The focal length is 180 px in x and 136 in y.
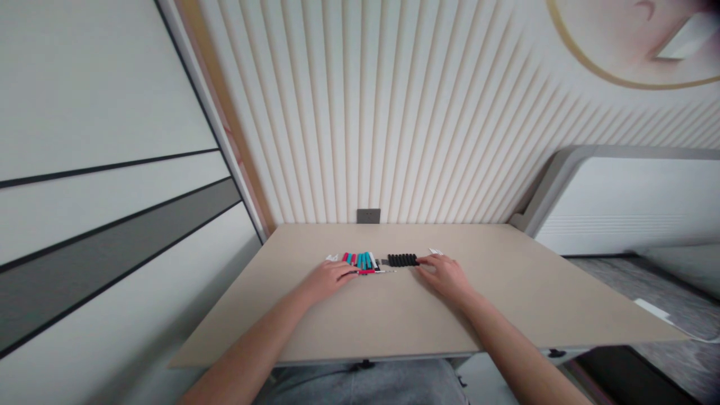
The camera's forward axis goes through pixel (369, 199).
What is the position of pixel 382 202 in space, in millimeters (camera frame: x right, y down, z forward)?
(49, 14, 651)

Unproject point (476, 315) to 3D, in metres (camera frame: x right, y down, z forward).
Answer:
(0.193, 0.276, 0.320)

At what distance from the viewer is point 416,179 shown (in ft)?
1.984

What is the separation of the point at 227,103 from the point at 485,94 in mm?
649

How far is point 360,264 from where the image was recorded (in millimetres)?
482

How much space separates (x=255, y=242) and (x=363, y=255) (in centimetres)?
42.6

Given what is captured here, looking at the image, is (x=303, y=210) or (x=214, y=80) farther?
(x=303, y=210)

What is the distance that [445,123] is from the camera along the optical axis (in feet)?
1.638

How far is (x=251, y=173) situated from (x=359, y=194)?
0.351 metres

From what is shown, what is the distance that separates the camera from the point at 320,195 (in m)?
0.621

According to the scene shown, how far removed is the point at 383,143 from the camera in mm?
522

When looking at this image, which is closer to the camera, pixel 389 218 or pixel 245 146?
pixel 245 146

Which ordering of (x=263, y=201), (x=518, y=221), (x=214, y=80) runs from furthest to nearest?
1. (x=518, y=221)
2. (x=263, y=201)
3. (x=214, y=80)

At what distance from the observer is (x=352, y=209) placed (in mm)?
664

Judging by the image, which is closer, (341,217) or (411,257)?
(411,257)

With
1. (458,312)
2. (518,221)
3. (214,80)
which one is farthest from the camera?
(518,221)

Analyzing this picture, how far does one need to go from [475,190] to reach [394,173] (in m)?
0.327

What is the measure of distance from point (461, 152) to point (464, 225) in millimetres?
402

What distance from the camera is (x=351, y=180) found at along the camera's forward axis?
23.28 inches

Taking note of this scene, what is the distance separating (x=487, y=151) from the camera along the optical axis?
56.2 centimetres

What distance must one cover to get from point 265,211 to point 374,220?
15.92 inches

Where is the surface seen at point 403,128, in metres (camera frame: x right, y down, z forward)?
(0.097, -0.266, 0.502)

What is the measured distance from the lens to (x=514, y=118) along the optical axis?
505 millimetres
